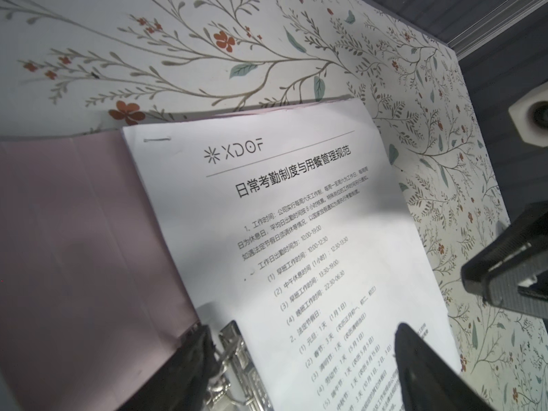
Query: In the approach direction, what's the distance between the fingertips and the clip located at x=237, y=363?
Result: 1.7 cm
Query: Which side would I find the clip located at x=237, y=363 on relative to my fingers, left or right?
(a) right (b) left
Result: (b)
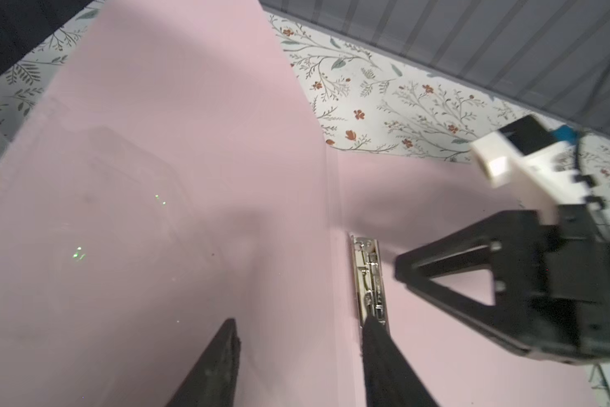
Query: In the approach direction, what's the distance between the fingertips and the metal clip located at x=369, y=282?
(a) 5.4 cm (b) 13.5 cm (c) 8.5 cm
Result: (b)
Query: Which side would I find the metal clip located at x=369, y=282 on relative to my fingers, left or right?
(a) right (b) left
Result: (a)
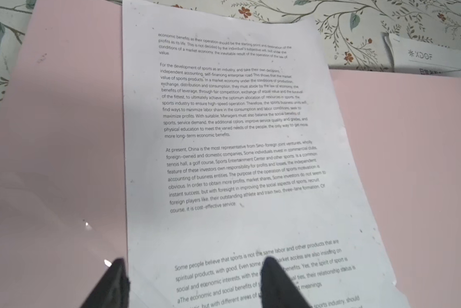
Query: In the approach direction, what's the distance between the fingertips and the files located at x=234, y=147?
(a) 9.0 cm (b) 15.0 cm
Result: (b)
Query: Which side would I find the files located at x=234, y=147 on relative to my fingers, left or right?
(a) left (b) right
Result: (b)
